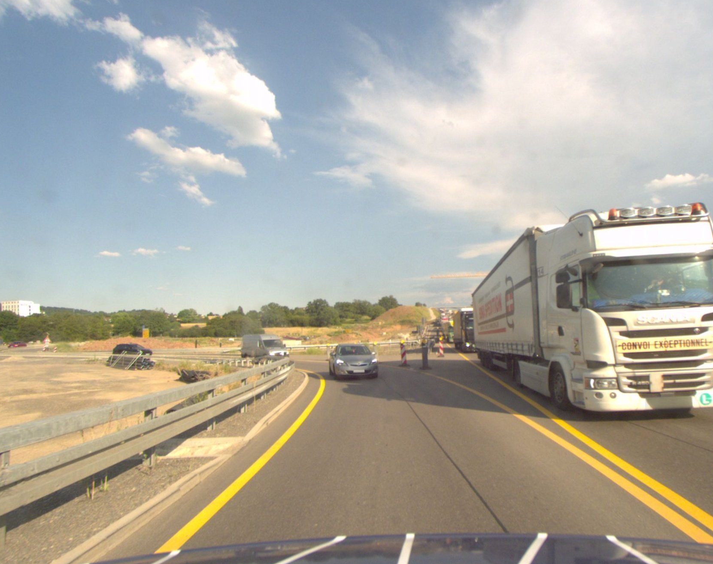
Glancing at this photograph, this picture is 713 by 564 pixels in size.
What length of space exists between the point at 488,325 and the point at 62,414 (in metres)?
16.6

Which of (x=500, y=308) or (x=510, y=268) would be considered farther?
(x=500, y=308)

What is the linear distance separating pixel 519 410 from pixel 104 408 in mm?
16347

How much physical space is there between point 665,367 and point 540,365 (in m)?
3.66

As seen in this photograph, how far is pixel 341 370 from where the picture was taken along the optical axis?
590 inches

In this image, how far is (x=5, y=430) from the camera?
12.8 meters

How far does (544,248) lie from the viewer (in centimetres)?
827

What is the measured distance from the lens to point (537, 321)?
8420 millimetres

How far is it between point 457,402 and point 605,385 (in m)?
4.02

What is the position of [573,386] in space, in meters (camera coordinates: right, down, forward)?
(3.94, 1.87, 6.41)

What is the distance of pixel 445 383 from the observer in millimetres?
13231

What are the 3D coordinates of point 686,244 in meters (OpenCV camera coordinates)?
(5.59, -0.66, 6.03)

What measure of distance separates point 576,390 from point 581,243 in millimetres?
2568

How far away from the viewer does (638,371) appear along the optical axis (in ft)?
19.0

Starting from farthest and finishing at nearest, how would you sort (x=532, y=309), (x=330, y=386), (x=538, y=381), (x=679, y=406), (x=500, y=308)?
(x=330, y=386)
(x=500, y=308)
(x=532, y=309)
(x=538, y=381)
(x=679, y=406)

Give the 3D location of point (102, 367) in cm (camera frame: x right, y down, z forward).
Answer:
(-2410, 850, 4096)

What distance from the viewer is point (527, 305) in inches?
358

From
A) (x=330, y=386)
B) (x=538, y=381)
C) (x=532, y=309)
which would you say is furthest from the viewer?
(x=330, y=386)

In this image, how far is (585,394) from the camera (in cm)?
607

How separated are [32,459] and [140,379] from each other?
103 ft

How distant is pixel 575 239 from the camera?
6599 mm

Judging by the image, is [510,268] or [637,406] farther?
[510,268]

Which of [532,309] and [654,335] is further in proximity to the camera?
[532,309]
